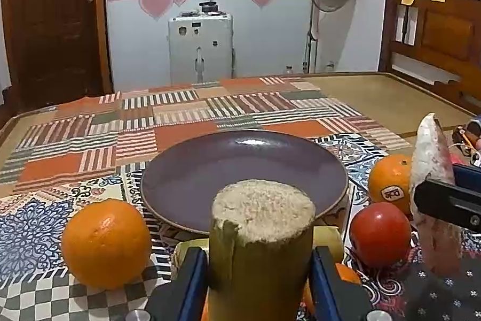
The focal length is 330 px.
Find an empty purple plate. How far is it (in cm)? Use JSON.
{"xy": [206, 171], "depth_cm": 34.2}
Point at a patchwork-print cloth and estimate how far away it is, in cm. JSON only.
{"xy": [9, 235], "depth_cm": 25.1}
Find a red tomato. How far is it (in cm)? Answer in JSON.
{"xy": [381, 234], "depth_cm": 21.5}
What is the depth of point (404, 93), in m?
1.381
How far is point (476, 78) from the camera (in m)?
1.162
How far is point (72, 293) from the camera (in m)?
0.201
